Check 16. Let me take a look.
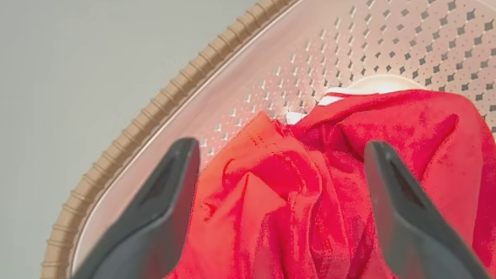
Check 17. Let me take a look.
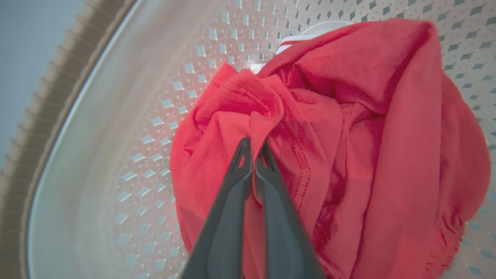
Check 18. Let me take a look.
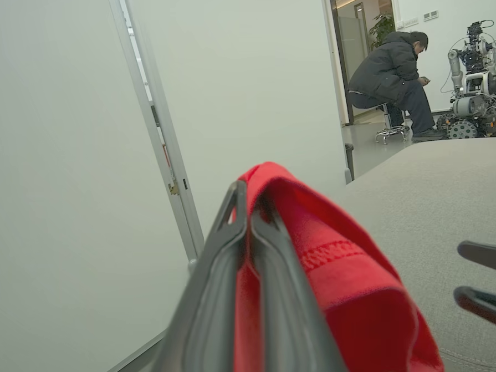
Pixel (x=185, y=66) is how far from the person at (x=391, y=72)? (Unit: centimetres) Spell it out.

two hundred thirty-three centimetres

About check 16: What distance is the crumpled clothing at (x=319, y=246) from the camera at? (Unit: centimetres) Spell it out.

twenty-four centimetres

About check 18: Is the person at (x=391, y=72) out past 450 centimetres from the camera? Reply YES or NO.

NO

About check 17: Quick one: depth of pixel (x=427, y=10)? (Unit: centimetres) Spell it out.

fourteen centimetres

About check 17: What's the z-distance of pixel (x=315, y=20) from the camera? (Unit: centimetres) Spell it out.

eighteen centimetres

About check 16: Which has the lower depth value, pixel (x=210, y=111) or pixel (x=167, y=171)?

pixel (x=167, y=171)

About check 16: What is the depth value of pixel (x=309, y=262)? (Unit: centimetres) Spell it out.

twenty-two centimetres

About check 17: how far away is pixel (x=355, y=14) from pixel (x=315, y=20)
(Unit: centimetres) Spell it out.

four centimetres

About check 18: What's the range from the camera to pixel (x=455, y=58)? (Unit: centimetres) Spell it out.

two hundred forty-three centimetres

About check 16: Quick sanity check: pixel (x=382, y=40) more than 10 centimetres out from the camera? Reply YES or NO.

YES

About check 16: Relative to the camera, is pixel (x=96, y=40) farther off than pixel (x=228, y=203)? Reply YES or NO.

YES

